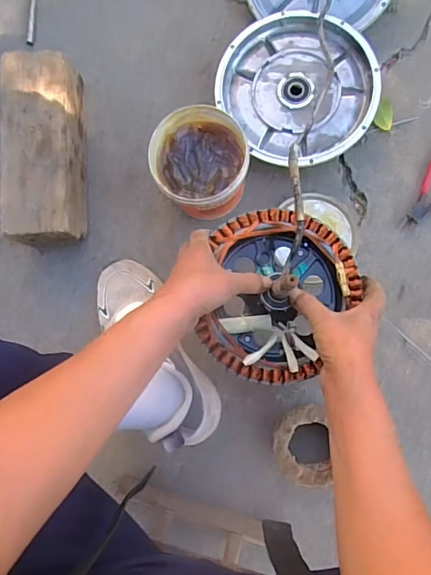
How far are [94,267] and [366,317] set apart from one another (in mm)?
400

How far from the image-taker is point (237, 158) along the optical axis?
59.1 cm

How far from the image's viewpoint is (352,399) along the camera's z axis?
15.84 inches

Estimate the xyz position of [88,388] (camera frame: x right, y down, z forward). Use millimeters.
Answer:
(-98, 78, 360)

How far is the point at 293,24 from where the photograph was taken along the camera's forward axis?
25.72 inches

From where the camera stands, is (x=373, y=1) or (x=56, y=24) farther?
(x=56, y=24)

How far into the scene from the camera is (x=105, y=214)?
69.0 centimetres

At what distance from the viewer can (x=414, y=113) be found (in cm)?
66.0

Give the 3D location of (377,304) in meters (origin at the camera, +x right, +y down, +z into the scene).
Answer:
(0.170, 0.018, 0.489)

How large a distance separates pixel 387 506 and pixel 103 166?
22.49 inches

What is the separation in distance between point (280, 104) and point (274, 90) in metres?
0.02

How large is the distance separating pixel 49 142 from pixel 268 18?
0.35 m

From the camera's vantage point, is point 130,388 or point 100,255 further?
point 100,255

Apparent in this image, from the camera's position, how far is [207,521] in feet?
2.04

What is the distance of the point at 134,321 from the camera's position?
1.313ft

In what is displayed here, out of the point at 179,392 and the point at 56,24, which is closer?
the point at 179,392

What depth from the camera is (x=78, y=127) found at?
663 millimetres

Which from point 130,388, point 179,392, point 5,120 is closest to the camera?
point 130,388

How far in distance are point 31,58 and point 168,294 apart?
0.43m

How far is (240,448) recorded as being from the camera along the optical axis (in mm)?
643

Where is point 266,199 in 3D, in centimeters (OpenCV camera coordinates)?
(7.4, -12.8, 67.4)

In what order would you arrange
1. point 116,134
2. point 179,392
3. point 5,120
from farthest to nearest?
1. point 116,134
2. point 5,120
3. point 179,392

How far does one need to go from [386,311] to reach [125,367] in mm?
401
